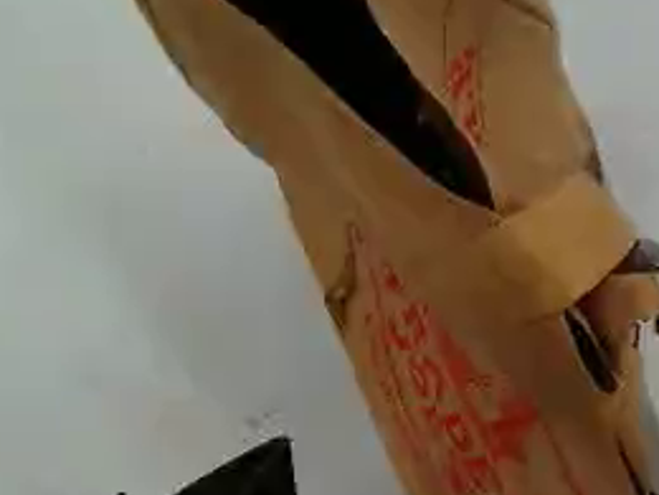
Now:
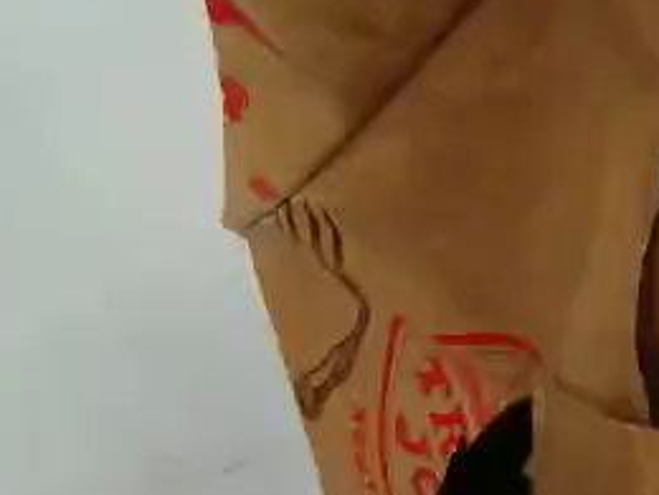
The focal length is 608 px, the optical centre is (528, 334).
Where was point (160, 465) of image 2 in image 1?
[160, 410]
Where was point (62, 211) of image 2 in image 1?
[7, 53]
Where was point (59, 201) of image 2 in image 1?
[3, 38]
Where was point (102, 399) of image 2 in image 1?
[79, 321]
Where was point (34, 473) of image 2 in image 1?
out of view
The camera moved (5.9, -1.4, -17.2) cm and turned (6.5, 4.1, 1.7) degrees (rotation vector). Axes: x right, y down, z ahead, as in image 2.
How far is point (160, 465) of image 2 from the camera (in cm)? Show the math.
Same point in image 1: (160, 410)
Lens distortion: small
Corrected for the turn = (160, 410) rotated by (-6.5, -4.1, -1.7) degrees = (92, 499)
Parallax in x = 92 − 160 = -68 px
Pixels from centre = 92 − 528 = -436 px
Depth = (focal length × move right − pixels from centre × move ahead) ÷ parallax = (608 × 5.9 − (-436) × (-17.2)) ÷ (-68) = (3587.2 − 7499.2) ÷ (-68) = -3912 ÷ (-68) = 57.5 cm
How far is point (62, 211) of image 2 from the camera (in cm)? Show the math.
Same point in image 1: (7, 53)
Lens distortion: small
Corrected for the turn = (7, 53) rotated by (-6.5, -4.1, -1.7) degrees = (-55, 134)
Parallax in x = -55 − 62 = -117 px
Pixels from centre = -55 − 528 = -583 px
Depth = (focal length × move right − pixels from centre × move ahead) ÷ parallax = (608 × 5.9 − (-583) × (-17.2)) ÷ (-117) = (3587.2 − 10027.6) ÷ (-117) = -6440.4 ÷ (-117) = 55.0 cm
